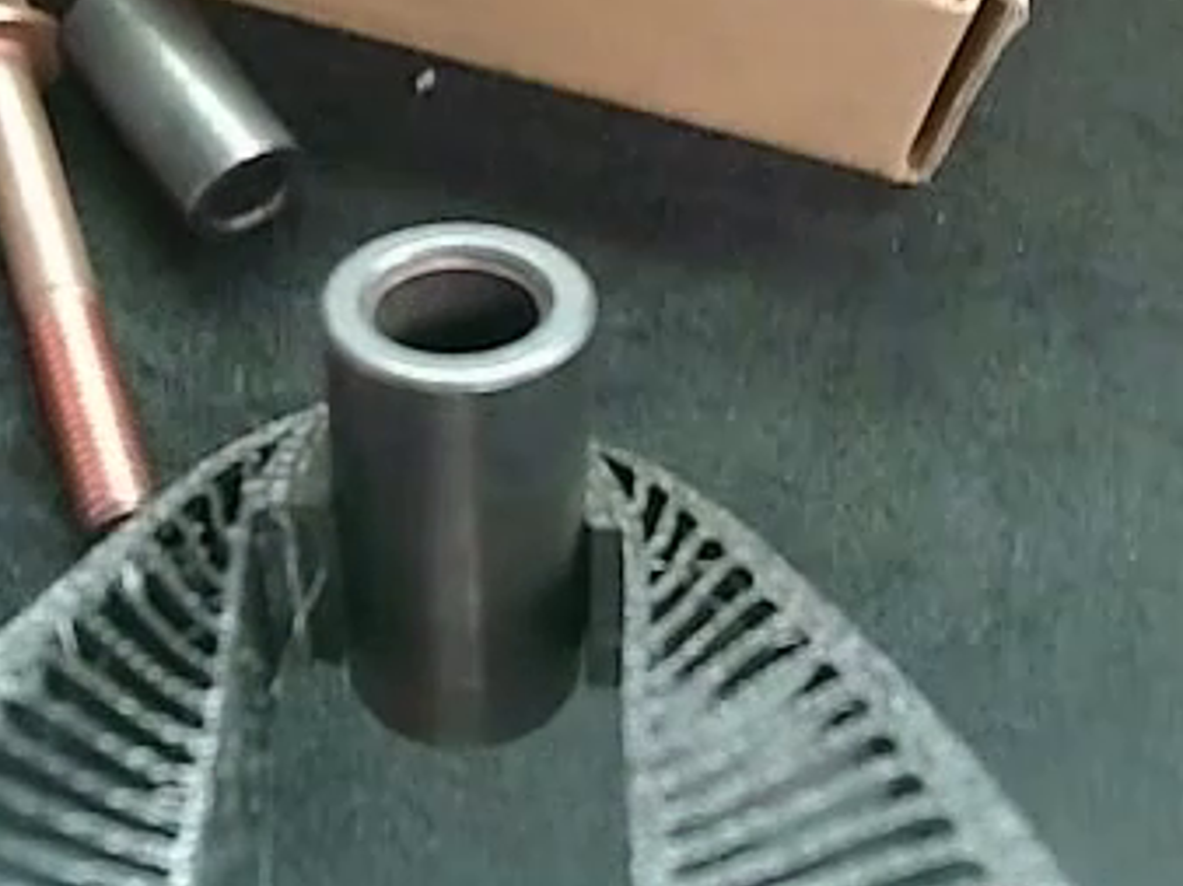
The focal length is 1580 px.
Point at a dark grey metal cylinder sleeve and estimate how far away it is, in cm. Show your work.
Pixel: (463, 323)
Endpoints: (458, 225), (458, 744)
Size in pixels = 744 - 225 = 519 px
Real size ≈ 4.0 cm
Depth = focal length × real size / size in pixels = 1580 × 4.0 / 519 = 12.2 cm
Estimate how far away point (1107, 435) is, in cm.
20.0
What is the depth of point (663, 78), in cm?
20.6
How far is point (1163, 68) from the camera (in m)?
0.229
